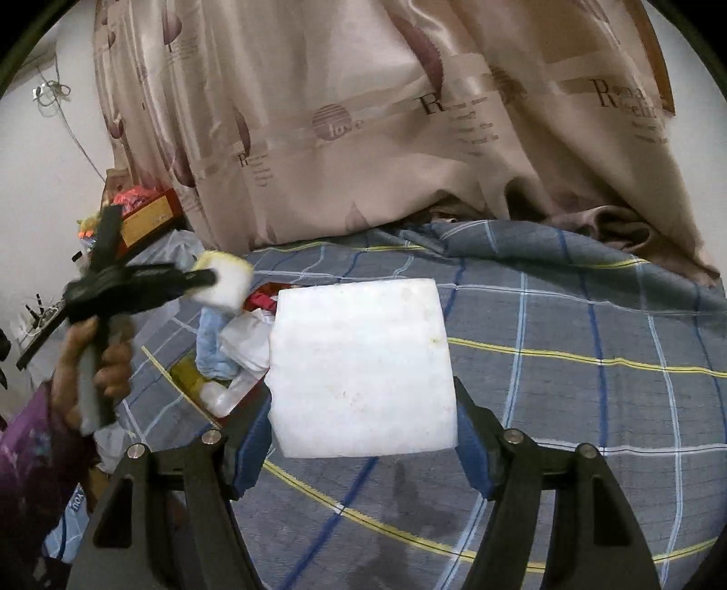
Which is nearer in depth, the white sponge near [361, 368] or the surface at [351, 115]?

The white sponge near [361, 368]

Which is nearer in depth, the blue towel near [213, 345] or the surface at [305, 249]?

The blue towel near [213, 345]

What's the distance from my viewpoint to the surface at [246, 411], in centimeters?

8.6 centimeters

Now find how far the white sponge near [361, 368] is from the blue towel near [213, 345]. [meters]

0.326 meters

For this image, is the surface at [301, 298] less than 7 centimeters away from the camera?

No

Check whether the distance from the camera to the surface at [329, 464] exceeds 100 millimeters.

Yes

